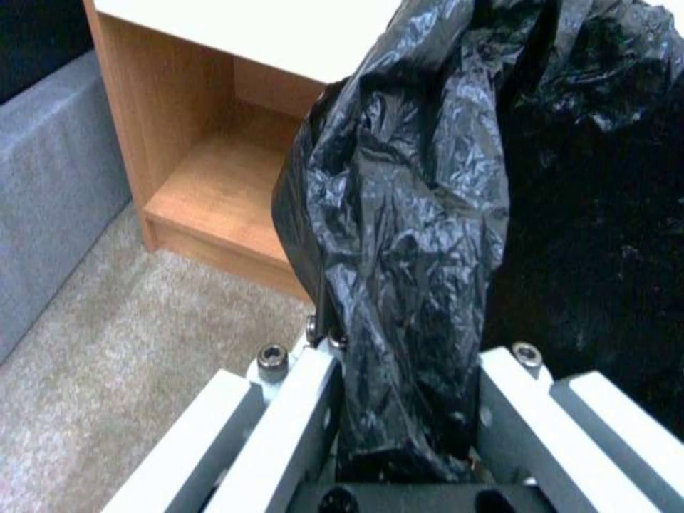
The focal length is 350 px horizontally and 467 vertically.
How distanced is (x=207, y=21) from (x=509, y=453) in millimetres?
380

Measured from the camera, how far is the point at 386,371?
3.53 inches

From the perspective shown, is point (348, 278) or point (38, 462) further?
point (38, 462)

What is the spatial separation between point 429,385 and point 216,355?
17.49 inches

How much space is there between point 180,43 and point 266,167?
193 millimetres

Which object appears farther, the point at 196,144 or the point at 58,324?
the point at 196,144

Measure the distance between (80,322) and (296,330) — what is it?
0.977 feet

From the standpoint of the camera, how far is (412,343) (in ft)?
0.306

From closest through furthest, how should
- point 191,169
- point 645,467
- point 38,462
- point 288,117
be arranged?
point 645,467 < point 38,462 < point 191,169 < point 288,117

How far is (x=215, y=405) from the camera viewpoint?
0.086 meters

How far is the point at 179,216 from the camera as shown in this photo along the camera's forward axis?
20.62 inches

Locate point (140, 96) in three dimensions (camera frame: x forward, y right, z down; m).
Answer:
(0.467, -0.271, -0.159)

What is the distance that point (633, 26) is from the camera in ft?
0.468

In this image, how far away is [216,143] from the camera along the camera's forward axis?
0.639 m

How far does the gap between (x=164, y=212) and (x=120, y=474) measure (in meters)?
0.271

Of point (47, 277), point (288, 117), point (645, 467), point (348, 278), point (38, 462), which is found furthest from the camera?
point (288, 117)

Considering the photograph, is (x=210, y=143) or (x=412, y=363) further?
(x=210, y=143)

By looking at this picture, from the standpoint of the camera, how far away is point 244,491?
67mm

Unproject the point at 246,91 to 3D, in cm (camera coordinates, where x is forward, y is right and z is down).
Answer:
(73.5, -20.0, -25.7)

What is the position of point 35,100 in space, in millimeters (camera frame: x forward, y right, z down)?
(431, -382, -143)

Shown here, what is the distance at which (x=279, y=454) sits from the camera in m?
0.074

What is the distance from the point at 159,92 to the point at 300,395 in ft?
1.731

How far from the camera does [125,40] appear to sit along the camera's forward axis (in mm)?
420
